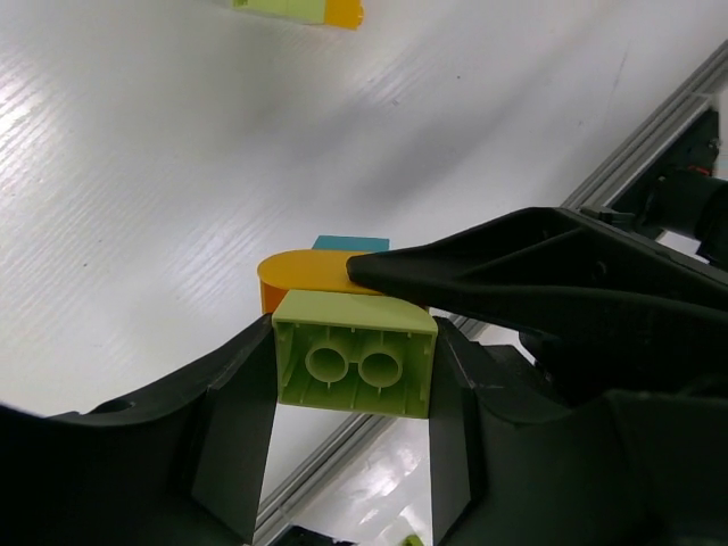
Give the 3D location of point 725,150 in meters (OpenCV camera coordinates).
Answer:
(0.414, -0.145, 0.506)

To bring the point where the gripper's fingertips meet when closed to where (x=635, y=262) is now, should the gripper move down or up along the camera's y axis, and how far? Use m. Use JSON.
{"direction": "up", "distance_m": 0.021}

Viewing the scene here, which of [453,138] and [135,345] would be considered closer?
[135,345]

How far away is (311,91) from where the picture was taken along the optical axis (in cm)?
26.4

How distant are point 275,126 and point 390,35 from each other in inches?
3.57

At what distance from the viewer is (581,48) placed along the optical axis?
0.349 metres

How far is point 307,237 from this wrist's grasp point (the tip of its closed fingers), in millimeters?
166

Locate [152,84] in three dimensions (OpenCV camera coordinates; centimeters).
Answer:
(-10.7, -9.7, 22.4)

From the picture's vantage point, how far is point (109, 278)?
0.255 m

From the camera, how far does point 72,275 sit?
24.5 centimetres

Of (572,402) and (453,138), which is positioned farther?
(453,138)

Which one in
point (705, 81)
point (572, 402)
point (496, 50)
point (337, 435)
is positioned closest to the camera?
point (572, 402)

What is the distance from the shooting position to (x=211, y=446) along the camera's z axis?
0.083 meters

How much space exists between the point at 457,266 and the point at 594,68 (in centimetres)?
31.7

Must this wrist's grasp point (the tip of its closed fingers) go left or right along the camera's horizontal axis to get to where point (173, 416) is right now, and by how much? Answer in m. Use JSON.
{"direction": "left", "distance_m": 0.023}

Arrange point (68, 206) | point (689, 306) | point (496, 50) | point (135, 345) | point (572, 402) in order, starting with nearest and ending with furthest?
point (689, 306)
point (572, 402)
point (68, 206)
point (135, 345)
point (496, 50)

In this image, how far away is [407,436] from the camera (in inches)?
18.30

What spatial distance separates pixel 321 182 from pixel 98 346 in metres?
0.171

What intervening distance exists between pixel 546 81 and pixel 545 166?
72mm

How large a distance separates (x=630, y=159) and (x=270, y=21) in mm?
379

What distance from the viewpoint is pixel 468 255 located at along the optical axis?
0.161 metres

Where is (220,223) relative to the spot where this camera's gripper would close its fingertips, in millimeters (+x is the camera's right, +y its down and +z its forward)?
(-82, -49, 123)

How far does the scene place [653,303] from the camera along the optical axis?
10.5 cm

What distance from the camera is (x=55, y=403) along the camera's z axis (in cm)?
27.2

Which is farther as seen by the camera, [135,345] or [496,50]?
[496,50]

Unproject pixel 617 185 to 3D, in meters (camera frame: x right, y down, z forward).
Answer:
(0.258, -0.093, 0.452)

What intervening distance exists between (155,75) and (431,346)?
20.0 cm
